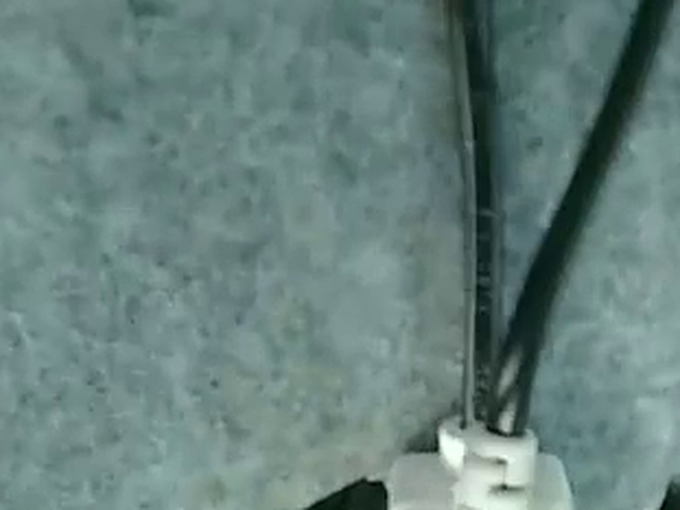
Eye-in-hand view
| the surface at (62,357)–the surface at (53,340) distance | 3 mm |
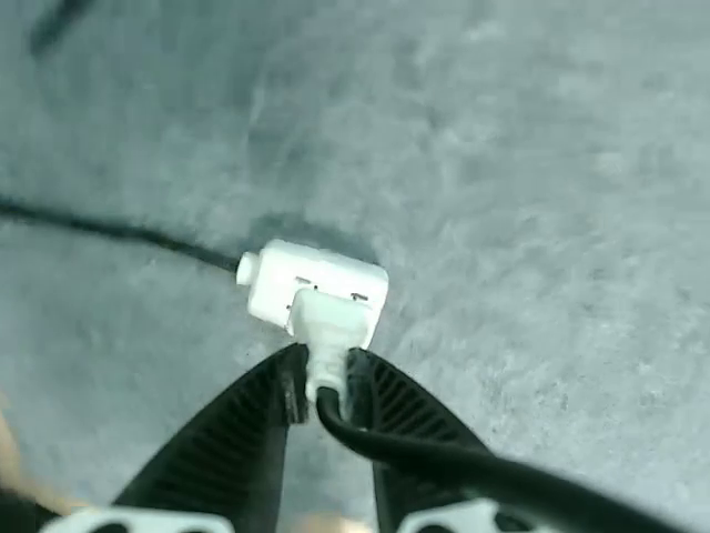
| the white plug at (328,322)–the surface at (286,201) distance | 70 mm |
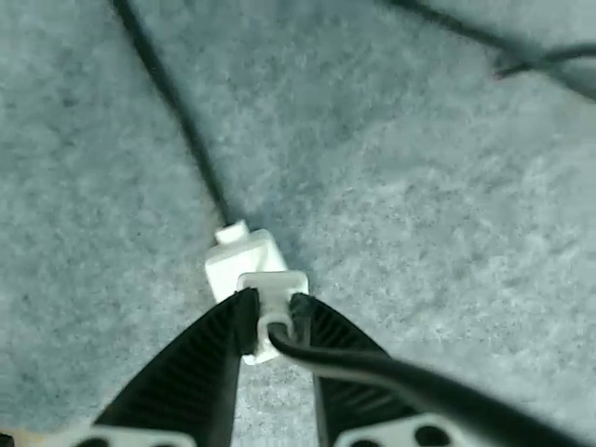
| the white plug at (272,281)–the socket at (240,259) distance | 29 mm |
